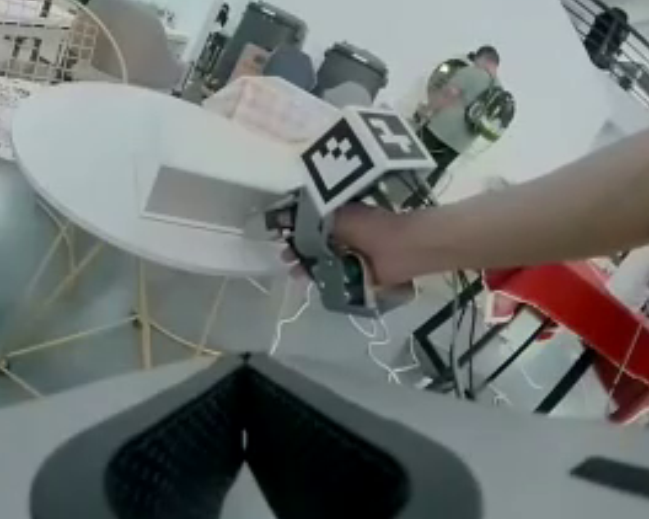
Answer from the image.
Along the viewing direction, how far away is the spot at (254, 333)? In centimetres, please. 129.1
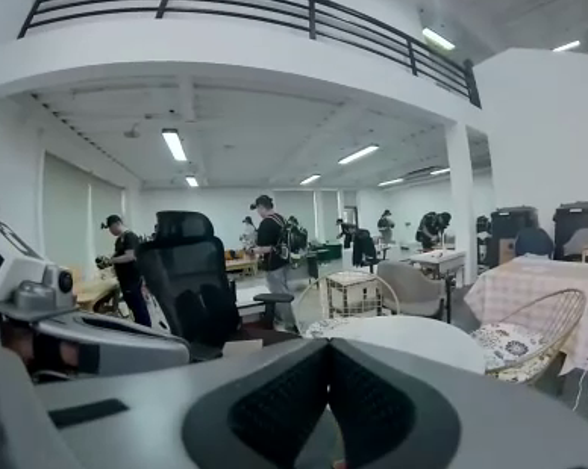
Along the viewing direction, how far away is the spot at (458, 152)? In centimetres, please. 260.2
